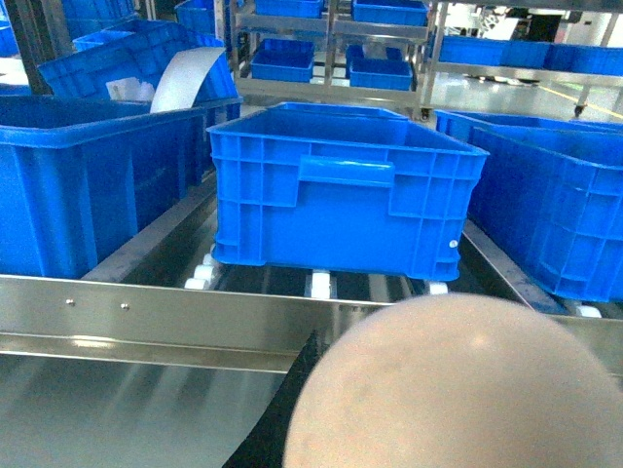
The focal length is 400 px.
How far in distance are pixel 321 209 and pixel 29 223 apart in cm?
29.5

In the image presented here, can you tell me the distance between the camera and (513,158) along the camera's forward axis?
1.926 ft

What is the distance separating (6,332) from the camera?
41.5cm

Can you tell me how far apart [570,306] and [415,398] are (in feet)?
1.61

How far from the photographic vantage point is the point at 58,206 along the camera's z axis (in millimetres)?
377

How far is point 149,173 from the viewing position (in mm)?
557

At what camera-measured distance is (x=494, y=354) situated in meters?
0.07

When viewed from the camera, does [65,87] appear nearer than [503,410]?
No

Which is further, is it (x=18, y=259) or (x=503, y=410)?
(x=18, y=259)

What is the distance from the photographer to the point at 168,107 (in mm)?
733

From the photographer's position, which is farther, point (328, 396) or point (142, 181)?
point (142, 181)

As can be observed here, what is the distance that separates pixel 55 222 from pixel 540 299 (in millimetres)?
509

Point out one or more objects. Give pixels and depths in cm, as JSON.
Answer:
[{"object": "tray", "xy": [341, 222], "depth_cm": 46.1}, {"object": "white curved sheet", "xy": [186, 79], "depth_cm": 73.8}]

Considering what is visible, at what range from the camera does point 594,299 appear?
450 millimetres

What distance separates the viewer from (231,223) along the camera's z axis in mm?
462

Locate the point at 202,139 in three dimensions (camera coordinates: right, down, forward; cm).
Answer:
(-23.7, -20.6, 79.2)

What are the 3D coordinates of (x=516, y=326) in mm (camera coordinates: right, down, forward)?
(39, 17, 77)

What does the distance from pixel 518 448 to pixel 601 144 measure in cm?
94.0
